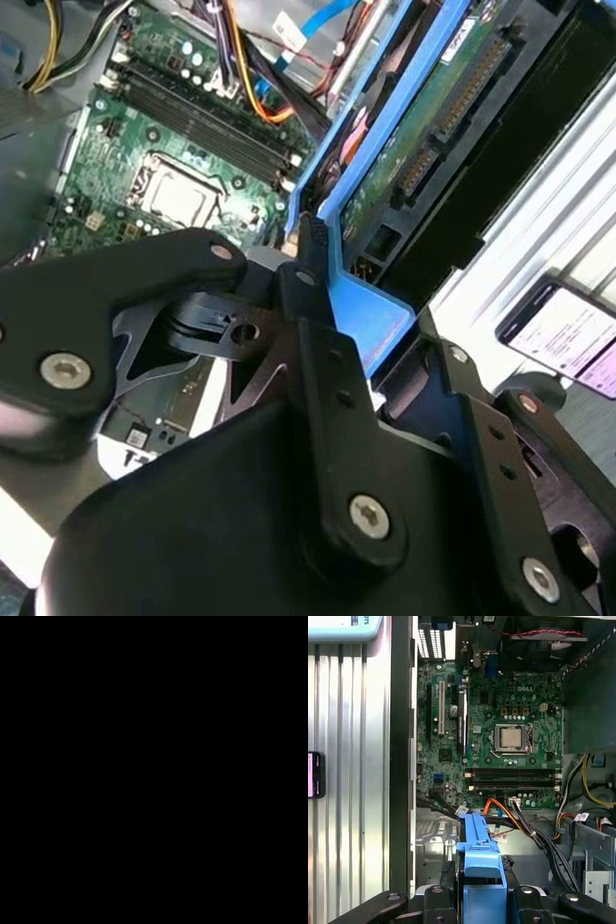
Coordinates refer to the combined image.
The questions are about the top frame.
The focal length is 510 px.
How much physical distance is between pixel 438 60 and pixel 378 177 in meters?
0.034

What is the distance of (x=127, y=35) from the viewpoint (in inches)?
13.98

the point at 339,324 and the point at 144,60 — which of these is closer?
the point at 339,324

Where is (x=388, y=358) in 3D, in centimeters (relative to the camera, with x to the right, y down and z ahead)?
(2.2, 1.4, 14.1)

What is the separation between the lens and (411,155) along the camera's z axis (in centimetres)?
12.9

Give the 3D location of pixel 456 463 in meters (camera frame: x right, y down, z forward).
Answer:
(0.027, 0.028, 0.091)

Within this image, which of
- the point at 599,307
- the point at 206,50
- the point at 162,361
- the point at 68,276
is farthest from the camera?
the point at 599,307

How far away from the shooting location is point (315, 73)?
333mm

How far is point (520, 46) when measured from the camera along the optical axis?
0.363 feet

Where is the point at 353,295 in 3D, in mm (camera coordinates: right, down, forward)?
(12, -3, 133)

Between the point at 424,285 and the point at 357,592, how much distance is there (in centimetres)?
9.0

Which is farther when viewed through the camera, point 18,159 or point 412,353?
point 18,159

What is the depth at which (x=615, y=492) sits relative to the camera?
4.06 inches

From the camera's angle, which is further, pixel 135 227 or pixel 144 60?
pixel 135 227

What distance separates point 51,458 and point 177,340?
0.041m

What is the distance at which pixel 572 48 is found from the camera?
0.353 ft

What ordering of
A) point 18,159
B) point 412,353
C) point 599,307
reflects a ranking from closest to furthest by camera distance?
point 412,353 → point 18,159 → point 599,307

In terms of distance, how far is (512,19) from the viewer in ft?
0.363

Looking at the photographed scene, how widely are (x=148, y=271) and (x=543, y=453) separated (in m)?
0.090

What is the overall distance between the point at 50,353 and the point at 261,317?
51 millimetres

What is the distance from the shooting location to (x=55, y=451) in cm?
6.8

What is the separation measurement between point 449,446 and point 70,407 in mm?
67

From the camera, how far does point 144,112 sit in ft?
1.256
